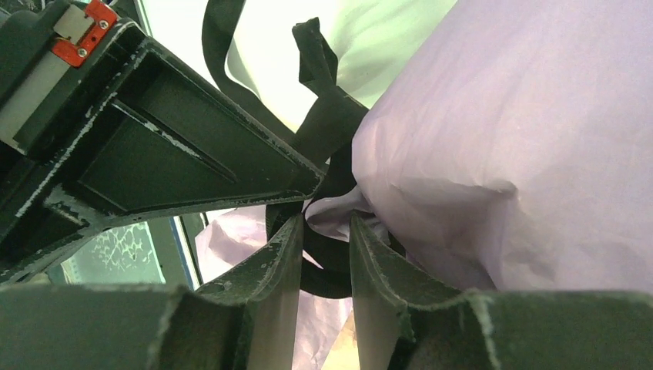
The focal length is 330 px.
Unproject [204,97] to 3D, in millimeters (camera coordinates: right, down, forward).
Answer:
(-46, -32, 121)

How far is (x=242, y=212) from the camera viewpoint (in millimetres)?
231

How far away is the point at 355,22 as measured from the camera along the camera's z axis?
0.20 m

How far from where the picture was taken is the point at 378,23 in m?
0.19

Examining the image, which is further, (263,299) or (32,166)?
(32,166)

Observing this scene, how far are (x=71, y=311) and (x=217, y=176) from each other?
100 mm

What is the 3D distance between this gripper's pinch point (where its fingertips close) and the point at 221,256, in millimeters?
126

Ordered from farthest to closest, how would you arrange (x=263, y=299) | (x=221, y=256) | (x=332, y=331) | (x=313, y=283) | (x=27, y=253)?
1. (x=221, y=256)
2. (x=332, y=331)
3. (x=313, y=283)
4. (x=27, y=253)
5. (x=263, y=299)

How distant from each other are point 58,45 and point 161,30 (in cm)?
28.6

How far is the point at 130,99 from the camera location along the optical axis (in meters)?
0.11

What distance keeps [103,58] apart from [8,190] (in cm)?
5.1

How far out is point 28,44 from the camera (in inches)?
3.54

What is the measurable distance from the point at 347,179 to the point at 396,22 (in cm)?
10.2

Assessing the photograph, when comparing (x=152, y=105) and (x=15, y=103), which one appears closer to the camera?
(x=15, y=103)

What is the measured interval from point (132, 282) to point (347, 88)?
43.2 centimetres

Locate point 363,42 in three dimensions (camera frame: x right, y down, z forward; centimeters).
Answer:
(2.1, -8.7, 20.1)

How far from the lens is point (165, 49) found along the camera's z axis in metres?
0.11

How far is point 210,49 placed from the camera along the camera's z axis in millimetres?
279

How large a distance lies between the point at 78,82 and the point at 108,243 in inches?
19.43

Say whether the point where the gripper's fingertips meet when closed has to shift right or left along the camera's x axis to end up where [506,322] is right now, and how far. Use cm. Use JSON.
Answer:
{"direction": "right", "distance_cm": 1.8}

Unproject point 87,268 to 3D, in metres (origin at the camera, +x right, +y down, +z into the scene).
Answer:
(-0.425, 0.146, 0.576)

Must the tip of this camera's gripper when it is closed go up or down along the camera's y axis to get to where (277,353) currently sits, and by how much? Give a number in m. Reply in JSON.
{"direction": "down", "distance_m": 0.022}

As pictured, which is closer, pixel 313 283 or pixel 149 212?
pixel 149 212

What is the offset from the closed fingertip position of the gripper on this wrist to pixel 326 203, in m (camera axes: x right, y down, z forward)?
(0.000, -0.008, 0.002)

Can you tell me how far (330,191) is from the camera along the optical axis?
0.15 m

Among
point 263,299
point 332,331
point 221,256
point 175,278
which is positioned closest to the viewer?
point 263,299

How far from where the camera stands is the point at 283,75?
24.4 centimetres
